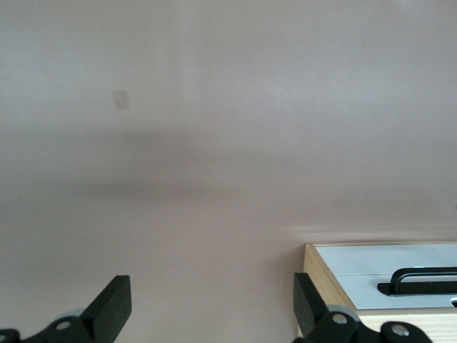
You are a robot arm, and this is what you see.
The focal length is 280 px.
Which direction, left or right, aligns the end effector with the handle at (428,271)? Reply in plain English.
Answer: To reach the handle at (428,271), the hand has to go right.
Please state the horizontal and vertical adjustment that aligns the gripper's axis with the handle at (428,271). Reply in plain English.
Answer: To center the handle at (428,271) on the tool axis, the gripper moves 30.3cm right and 10.3cm down.
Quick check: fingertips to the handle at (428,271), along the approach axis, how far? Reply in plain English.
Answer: The forward offset of the handle at (428,271) from the gripper's fingertips along the tool axis is 23.4cm.
